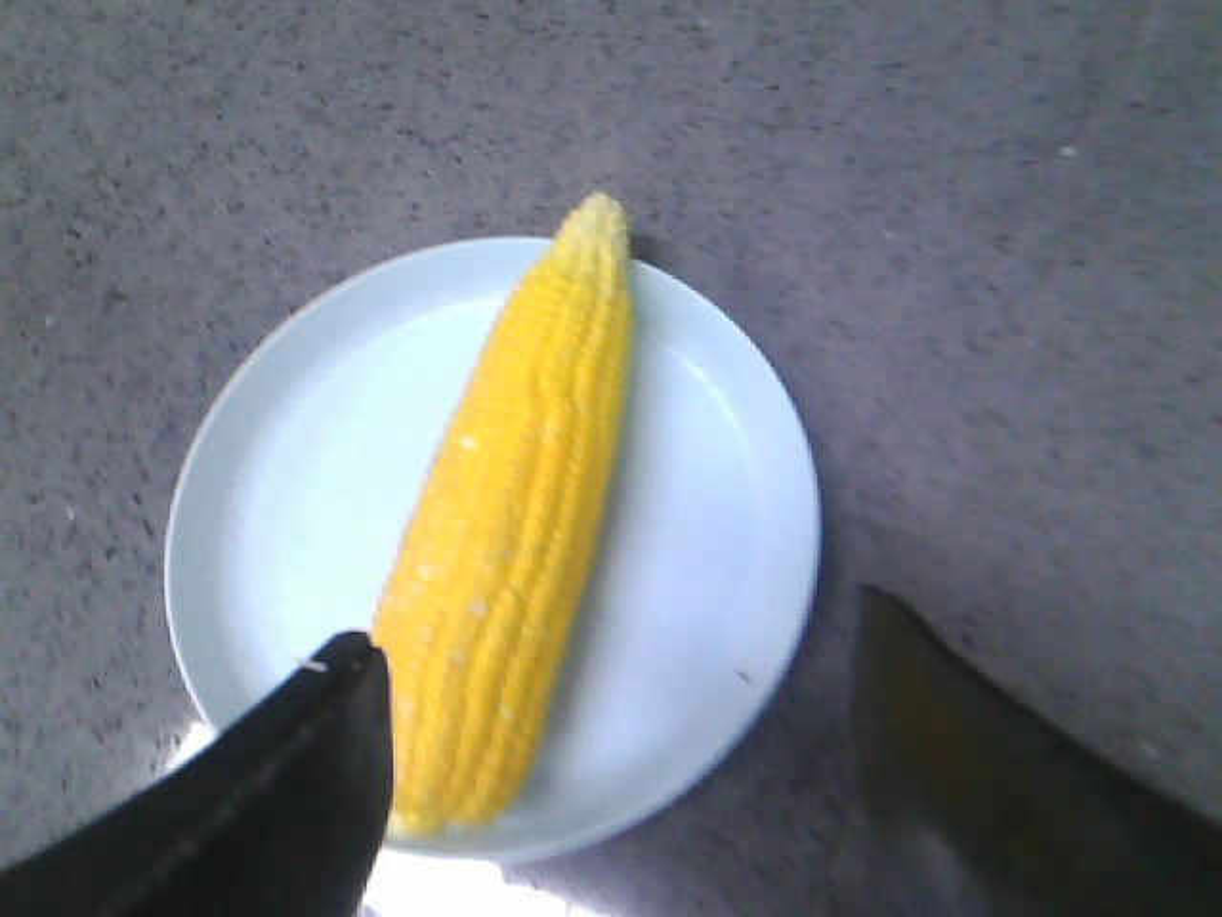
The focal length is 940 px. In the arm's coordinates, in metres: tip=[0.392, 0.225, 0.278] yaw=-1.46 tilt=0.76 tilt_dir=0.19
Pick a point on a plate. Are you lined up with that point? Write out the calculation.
Plate: pixel (707, 497)
Where the gripper would land if lowered vertically: (672, 767)
Offset right in the picture ≈ 0.014 m
Offset up in the picture ≈ 0.075 m
Picture right, in the arm's axes = (cos(yaw), sin(yaw)) = (cos(-1.46), sin(-1.46)) = (0.111, -0.994)
Picture up, in the arm's axes = (-sin(yaw), cos(yaw)) = (0.994, 0.111)
Move = offset right × picture right + offset up × picture up = 0.014 × (0.111, -0.994) + 0.075 × (0.994, 0.111) = (0.076, -0.006) m
Goal = tip + move = (0.392, 0.225) + (0.076, -0.006) = (0.468, 0.219) m
Distance to move = √(0.076² + (-0.006)²) = 0.076 m
Lined up (within 0.02 m)? 0.076 ≥ 0.02, so no
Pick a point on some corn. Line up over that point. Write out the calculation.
Corn: pixel (518, 518)
Where the gripper would land if lowered vertically: (672, 767)
Offset right in the picture ≈ -0.034 m
Offset up in the picture ≈ 0.057 m
Picture right, in the arm's axes = (cos(yaw), sin(yaw)) = (cos(-1.46), sin(-1.46)) = (0.111, -0.994)
Picture up, in the arm's axes = (-sin(yaw), cos(yaw)) = (0.994, 0.111)
Move = offset right × picture right + offset up × picture up = -0.034 × (0.111, -0.994) + 0.057 × (0.994, 0.111) = (0.053, 0.040) m
Goal = tip + move = (0.392, 0.225) + (0.053, 0.040) = (0.445, 0.265) m
Distance to move = √(0.053² + 0.040²) = 0.066 m
Lined up to begin with (within 0.02 m)? 0.066 ≥ 0.02, so no
